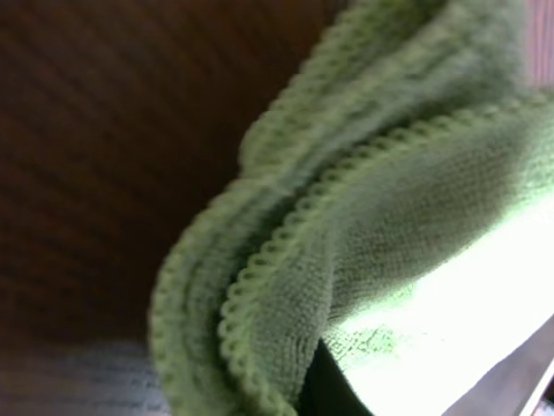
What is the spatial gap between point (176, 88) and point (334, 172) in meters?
0.034

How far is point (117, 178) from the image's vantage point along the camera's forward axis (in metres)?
0.060

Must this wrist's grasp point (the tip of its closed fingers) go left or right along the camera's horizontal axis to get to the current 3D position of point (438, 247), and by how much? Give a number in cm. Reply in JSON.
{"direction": "right", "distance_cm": 4.5}

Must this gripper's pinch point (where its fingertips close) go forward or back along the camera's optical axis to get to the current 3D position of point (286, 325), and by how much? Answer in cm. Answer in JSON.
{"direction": "back", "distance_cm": 2.1}

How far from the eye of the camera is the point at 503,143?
0.087 meters

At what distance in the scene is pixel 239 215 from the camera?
0.232 ft

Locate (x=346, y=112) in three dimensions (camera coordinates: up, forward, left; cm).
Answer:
(1.8, 7.2, -1.3)

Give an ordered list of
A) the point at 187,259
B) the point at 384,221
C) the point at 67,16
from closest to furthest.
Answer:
the point at 67,16 → the point at 187,259 → the point at 384,221

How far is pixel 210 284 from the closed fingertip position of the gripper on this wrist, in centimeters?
3.3

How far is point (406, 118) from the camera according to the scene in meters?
0.078

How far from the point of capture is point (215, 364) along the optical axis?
6.7 cm

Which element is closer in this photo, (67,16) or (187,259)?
(67,16)

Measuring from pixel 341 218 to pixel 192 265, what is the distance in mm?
33

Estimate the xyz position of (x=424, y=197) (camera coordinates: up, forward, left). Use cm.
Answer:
(0.3, 9.2, -3.6)

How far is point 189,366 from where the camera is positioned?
0.211 ft

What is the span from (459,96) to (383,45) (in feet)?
0.069

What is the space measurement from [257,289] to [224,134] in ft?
0.097

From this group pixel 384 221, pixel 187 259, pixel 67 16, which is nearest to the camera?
pixel 67 16

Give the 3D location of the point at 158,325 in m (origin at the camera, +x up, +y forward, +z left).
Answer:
(-0.020, 0.064, 0.020)

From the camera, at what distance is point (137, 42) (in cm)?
5.4

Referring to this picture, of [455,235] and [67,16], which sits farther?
[455,235]

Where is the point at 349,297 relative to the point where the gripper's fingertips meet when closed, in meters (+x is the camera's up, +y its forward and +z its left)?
(0.010, 0.003, -0.020)

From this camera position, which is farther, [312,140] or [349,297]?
[349,297]

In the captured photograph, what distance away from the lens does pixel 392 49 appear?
0.237 feet

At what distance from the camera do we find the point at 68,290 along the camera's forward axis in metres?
0.062

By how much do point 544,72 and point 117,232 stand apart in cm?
18.0

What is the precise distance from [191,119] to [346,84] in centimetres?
3.1
